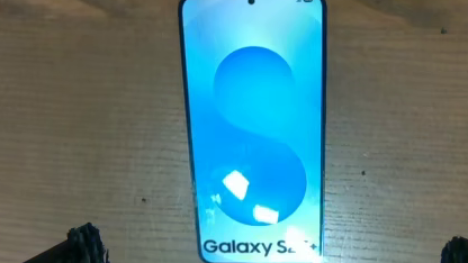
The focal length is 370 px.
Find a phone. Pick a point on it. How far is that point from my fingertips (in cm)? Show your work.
Where the fingertips would meet: at (268, 258), depth: about 9.5 cm
Phone: at (252, 33), depth: about 18.6 cm
Forward = object depth - fingertip depth = 18.6 - 9.5 = 9.1 cm
Right of the fingertips: about -0.9 cm
Down from the fingertips: about -8.3 cm
Total distance = sqrt(forward^2 + right^2 + down^2) = sqrt(9.1^2 + (-0.9)^2 + (-8.3)^2) = 12.3 cm
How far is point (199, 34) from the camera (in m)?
0.187
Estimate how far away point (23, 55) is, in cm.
20.0
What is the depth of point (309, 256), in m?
0.218
